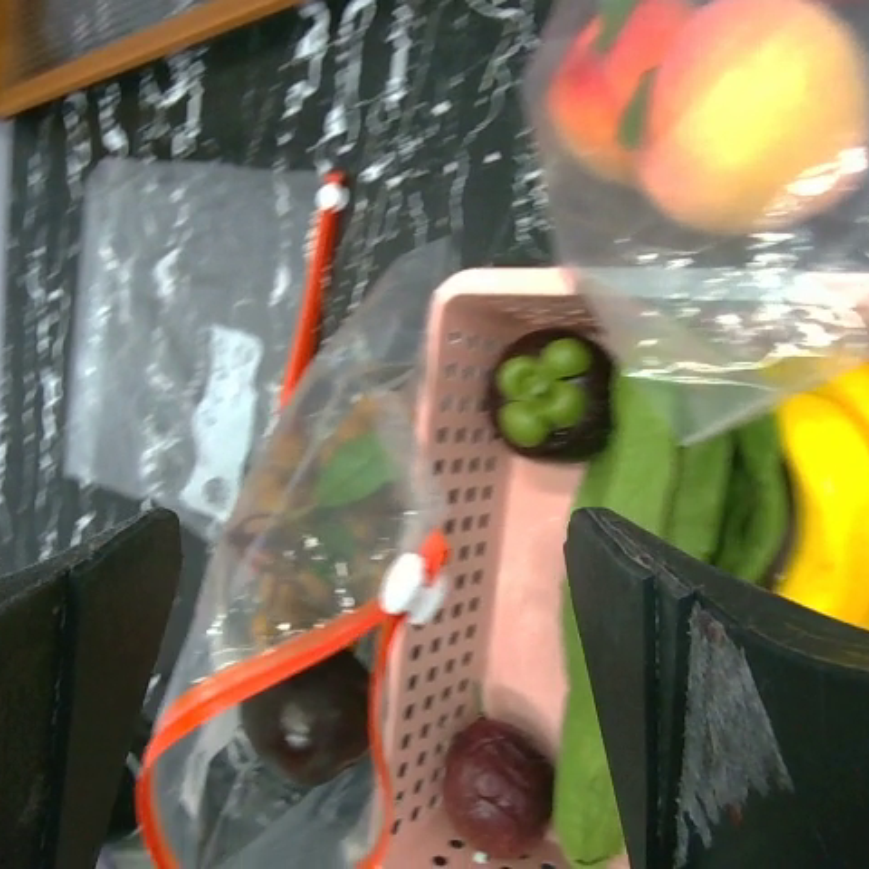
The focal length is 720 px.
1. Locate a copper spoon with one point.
Can't see any copper spoon
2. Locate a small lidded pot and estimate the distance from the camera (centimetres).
Small lidded pot not visible
3. Find a dark purple fruit. Give the pixel, then the depth in centimetres.
(294, 725), 30.9 cm
